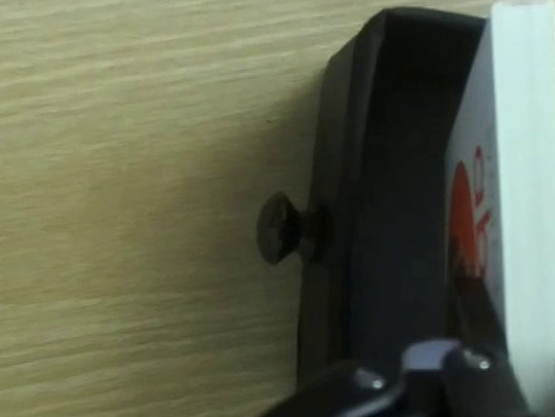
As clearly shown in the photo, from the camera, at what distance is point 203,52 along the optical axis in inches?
11.11

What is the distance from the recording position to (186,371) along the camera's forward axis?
278 mm

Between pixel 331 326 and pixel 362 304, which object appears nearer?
pixel 331 326

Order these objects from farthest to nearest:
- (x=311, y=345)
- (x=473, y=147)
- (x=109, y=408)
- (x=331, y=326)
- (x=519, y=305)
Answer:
(x=109, y=408)
(x=311, y=345)
(x=331, y=326)
(x=473, y=147)
(x=519, y=305)

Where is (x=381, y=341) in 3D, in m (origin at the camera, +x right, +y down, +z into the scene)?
(0.039, 0.051, 0.282)

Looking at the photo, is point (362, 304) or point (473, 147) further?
point (362, 304)

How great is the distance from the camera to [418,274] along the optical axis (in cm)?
28.3

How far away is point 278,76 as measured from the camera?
0.935ft

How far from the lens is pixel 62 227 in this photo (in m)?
0.275

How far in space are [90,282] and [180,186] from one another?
0.046m

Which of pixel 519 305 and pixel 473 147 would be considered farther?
pixel 473 147

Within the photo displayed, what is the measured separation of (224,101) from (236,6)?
3.5 cm

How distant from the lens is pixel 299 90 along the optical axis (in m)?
0.286

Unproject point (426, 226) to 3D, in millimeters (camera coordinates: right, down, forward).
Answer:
(57, 7, 284)

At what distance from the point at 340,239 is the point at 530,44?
98mm

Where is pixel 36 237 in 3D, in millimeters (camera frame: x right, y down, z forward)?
(-82, 10, 274)

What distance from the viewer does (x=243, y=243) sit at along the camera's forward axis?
0.924 ft

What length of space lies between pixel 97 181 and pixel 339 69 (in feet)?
0.309

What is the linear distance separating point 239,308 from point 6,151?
96mm

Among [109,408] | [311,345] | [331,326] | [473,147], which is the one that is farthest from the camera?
[109,408]

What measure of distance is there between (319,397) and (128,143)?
18.1 cm

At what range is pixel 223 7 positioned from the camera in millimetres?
283

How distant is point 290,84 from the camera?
0.285 meters
